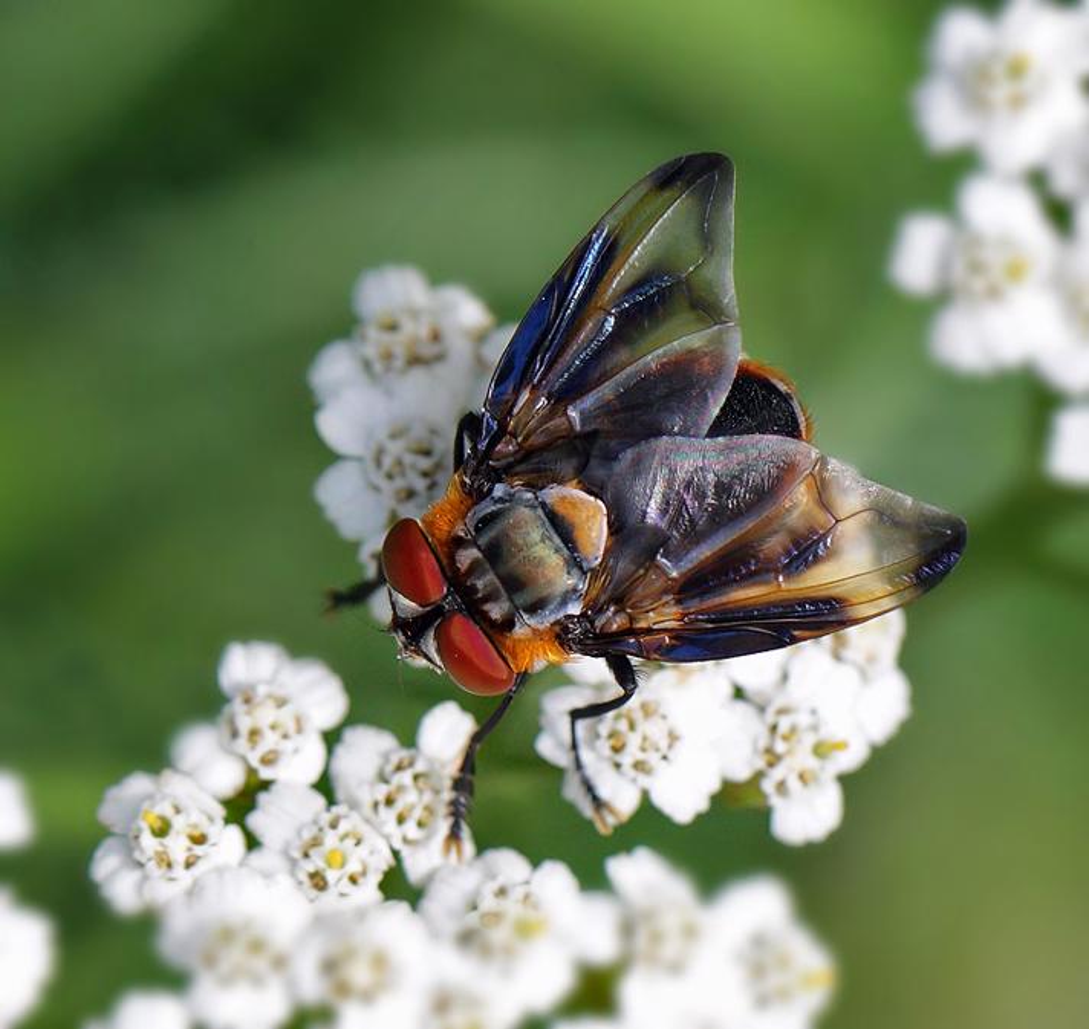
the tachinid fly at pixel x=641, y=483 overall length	1.4 centimetres
